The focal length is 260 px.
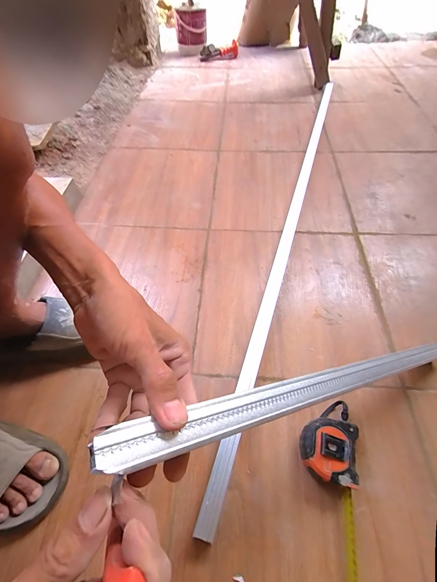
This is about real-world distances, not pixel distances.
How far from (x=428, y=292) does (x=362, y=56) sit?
4.937 feet

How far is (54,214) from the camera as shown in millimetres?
306

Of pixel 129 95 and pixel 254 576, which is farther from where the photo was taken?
pixel 129 95

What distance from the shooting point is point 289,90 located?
1.23 m

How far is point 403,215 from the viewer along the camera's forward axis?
720 millimetres

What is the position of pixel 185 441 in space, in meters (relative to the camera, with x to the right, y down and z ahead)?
(-0.022, 0.101, 0.177)

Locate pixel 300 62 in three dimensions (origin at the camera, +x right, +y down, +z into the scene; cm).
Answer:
(43.2, -120.6, 138.7)

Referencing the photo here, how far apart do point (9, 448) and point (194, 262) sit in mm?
479

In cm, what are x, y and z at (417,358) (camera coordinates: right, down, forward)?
(31.4, 10.6, 41.5)

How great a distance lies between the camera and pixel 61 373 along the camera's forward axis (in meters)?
0.51

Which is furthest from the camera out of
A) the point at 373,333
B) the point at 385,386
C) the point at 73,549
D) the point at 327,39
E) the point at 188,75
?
the point at 188,75

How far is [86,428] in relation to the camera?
0.46 m

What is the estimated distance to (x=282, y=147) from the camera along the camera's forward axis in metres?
0.94

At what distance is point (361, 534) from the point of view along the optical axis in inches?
14.67

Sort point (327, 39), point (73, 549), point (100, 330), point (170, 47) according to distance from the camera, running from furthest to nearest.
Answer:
point (170, 47)
point (327, 39)
point (100, 330)
point (73, 549)

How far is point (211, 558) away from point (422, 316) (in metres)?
0.57

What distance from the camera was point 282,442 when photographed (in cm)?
44.0

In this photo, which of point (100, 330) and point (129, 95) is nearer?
point (100, 330)

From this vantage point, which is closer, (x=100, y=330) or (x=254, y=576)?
(x=100, y=330)

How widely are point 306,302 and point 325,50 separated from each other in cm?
126.0

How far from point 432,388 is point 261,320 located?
328mm

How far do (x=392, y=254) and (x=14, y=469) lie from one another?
844 mm

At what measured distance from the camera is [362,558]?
1.179 ft
